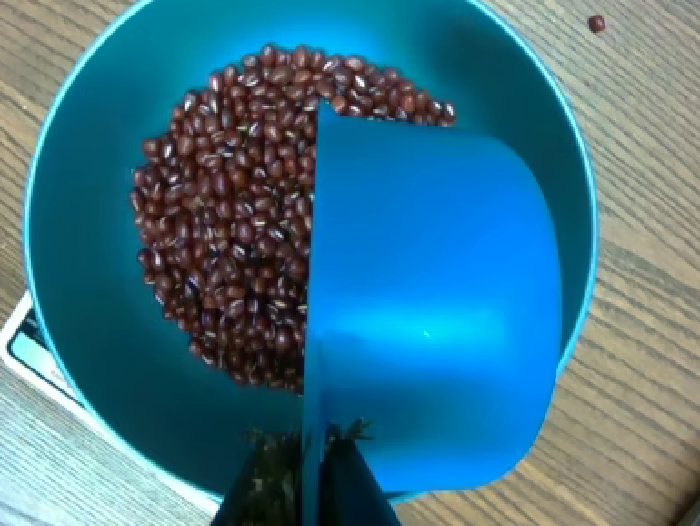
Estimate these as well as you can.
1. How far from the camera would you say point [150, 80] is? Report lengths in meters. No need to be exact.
I'd estimate 0.19 m.
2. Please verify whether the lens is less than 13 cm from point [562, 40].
no
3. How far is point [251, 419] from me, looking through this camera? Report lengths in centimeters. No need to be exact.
About 21 cm.
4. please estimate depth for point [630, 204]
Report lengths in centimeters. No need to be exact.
Around 28 cm.
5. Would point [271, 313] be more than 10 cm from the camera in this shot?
yes
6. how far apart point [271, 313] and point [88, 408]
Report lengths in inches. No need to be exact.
3 in
